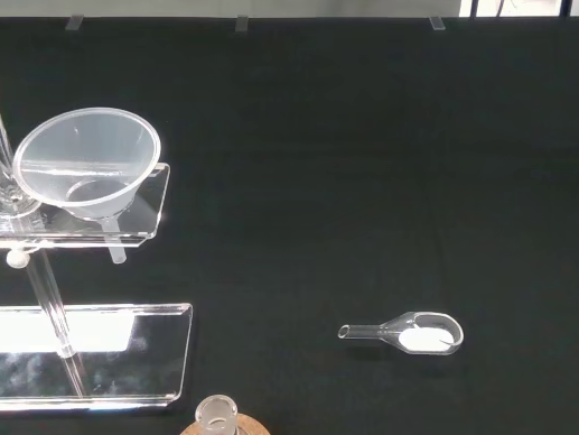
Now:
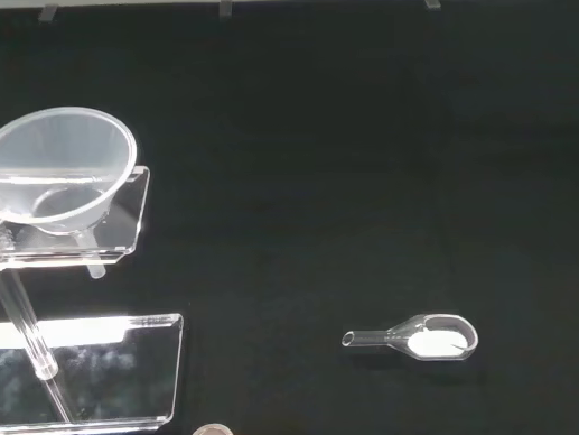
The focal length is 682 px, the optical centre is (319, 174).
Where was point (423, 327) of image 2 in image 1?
[413, 324]
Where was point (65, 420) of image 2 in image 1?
[80, 395]
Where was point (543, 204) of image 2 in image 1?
[532, 216]
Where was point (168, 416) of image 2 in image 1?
[176, 394]
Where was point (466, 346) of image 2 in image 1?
[452, 342]
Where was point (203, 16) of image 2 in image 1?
[220, 31]
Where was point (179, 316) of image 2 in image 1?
[189, 306]
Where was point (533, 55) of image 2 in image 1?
[531, 78]
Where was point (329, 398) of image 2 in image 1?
[324, 384]
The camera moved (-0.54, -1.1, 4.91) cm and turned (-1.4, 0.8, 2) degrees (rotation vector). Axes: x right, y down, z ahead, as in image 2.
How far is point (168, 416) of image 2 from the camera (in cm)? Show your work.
Match in image 1: (176, 394)
Lens distortion: small
With the camera's turn undone = (176, 394) rotated by (1.4, -0.8, -2) degrees = (175, 381)
Disparity in y = 381 - 416 = -35 px
Pixels from centre = 381 - 174 = 207 px
Depth = (focal length * move down - pixels from centre * move ahead) / disparity = (682 * (-1.1) - 207 * 4.91) / (-35) = (-750.2 - 1016.37) / (-35) = -1766.57 / (-35) = 50.5 cm
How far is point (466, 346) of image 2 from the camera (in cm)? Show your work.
Match in image 1: (452, 342)
Lens distortion: small
With the camera's turn undone = (452, 342) rotated by (1.4, -0.8, -2) degrees = (447, 319)
Disparity in y = 319 - 346 = -27 px
Pixels from centre = 319 - 174 = 145 px
Depth = (focal length * move down - pixels from centre * move ahead) / disparity = (682 * (-1.1) - 145 * 4.91) / (-27) = (-750.2 - 711.95) / (-27) = -1462.15 / (-27) = 54.2 cm
